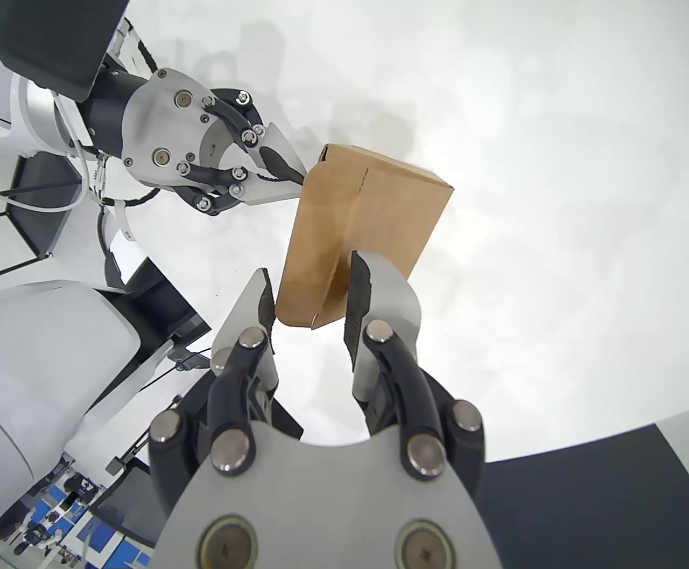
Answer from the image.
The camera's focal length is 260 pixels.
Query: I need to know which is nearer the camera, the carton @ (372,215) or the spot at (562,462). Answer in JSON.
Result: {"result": "carton @ (372,215)"}
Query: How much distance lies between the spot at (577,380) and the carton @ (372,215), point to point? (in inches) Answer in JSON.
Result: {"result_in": 12.2}
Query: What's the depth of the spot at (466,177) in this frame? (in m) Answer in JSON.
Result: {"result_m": 0.209}
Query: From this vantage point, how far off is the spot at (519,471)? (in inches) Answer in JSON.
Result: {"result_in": 12.9}
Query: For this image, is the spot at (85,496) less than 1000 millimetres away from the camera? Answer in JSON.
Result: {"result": false}
